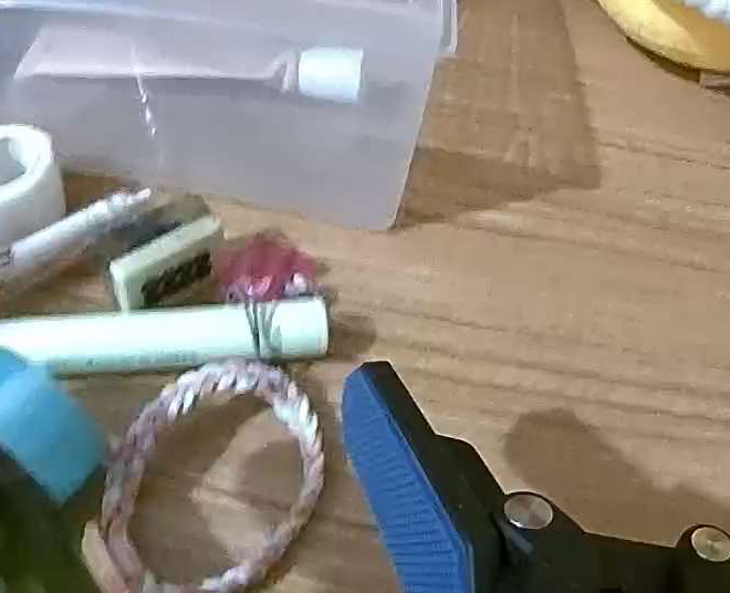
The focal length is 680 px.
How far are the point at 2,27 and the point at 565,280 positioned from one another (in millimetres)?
193

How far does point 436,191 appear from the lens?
23.5 cm

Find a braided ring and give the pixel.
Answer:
(214, 482)

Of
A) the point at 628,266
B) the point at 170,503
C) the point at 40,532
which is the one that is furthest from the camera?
the point at 628,266

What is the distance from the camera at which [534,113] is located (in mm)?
269

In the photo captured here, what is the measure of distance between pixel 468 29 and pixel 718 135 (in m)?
0.130

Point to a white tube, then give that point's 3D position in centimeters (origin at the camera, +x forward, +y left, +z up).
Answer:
(189, 66), at (17.6, 4.7, 6.3)

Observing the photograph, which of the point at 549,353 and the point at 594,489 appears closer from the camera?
the point at 594,489

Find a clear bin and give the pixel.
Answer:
(112, 100)

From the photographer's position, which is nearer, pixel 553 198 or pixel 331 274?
pixel 331 274

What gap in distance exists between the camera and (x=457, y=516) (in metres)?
0.084

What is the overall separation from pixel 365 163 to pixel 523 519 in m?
0.134

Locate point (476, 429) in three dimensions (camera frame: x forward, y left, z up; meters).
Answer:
(0.183, -0.032, -0.036)

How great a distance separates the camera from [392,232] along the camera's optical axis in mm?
223

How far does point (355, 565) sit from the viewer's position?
15.7cm

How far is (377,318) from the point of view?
201 millimetres

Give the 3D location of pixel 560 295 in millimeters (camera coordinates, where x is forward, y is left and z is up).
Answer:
(214, -63, -1)

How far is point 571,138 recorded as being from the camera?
0.263 meters

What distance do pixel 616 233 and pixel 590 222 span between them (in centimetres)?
1.1

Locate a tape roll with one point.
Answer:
(1, 177)

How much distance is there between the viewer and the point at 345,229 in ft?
0.724
